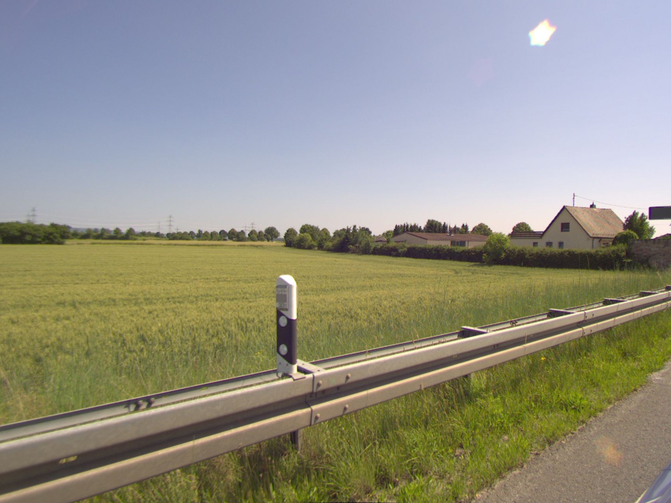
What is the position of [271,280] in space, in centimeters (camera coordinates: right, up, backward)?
(-374, -166, -2496)

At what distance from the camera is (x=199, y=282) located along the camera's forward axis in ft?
75.1

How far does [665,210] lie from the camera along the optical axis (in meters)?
12.6

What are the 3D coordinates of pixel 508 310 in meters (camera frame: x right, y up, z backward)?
(3.12, -1.03, -7.37)

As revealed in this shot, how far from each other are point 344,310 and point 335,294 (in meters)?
5.47

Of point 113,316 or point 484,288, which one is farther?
point 484,288

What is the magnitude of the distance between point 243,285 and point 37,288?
340 inches

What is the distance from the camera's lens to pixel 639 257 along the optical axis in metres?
36.1

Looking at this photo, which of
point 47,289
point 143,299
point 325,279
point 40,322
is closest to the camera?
point 40,322

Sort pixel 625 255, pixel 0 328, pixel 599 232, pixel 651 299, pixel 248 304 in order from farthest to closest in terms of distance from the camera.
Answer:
pixel 599 232, pixel 625 255, pixel 248 304, pixel 0 328, pixel 651 299

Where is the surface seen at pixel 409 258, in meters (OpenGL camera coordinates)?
(11.24, -1.05, -62.34)

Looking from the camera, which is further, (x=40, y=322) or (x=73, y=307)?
(x=73, y=307)

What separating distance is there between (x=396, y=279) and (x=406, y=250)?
1717 inches

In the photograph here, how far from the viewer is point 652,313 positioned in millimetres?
6957

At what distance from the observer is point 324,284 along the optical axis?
73.9 feet

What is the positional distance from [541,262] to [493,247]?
659cm

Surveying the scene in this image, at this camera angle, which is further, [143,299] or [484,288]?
[484,288]

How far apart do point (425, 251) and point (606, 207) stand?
28162 mm

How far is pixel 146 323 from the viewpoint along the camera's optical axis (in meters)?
9.75

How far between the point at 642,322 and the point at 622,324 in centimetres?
30

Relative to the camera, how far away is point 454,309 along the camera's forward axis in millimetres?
13198

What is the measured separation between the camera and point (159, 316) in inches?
433

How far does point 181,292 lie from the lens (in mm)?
18460
